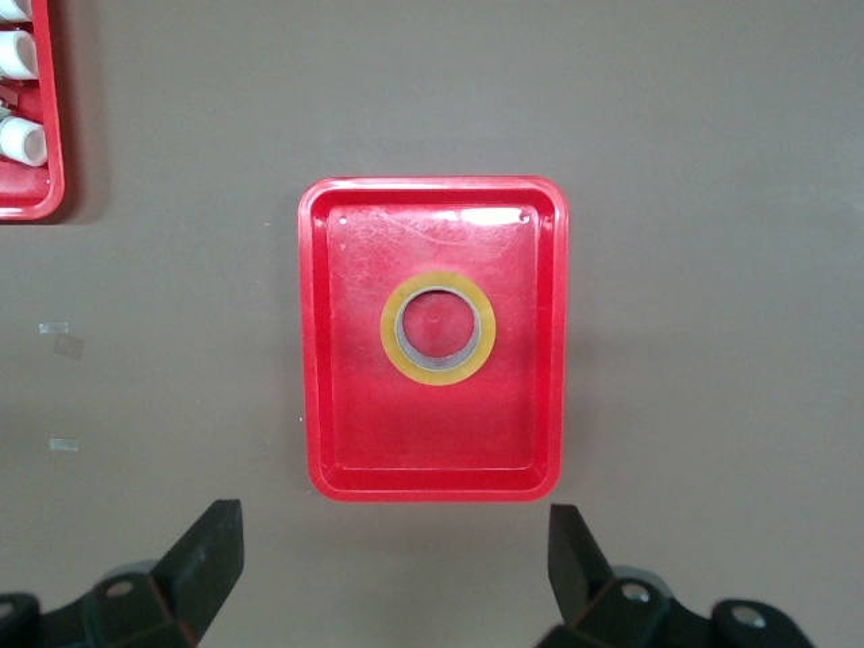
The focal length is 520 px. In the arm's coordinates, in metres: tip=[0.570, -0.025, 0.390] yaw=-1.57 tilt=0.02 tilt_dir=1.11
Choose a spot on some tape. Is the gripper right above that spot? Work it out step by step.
Tape: at (438, 330)
Spot straight below the gripper: (429, 343)
Gap right in the picture: about 0.010 m
Gap up in the picture: about 0.014 m
Picture right, in the arm's axes = (cos(yaw), sin(yaw)) = (cos(-1.57), sin(-1.57)) = (0.001, -1.000)
Picture up, in the arm's axes = (-sin(yaw), cos(yaw)) = (1.000, 0.001)
Move = gap right * picture right + gap up * picture up = 0.010 * (0.001, -1.000) + 0.014 * (1.000, 0.001) = (0.014, -0.010) m
Target = tip + move = (0.570, -0.025) + (0.014, -0.010) = (0.584, -0.035) m
Distance to move = sqrt(0.014^2 + (-0.010)^2) = 0.017 m
Lined up (within 0.02 m)? 0.017 < 0.02, so yes
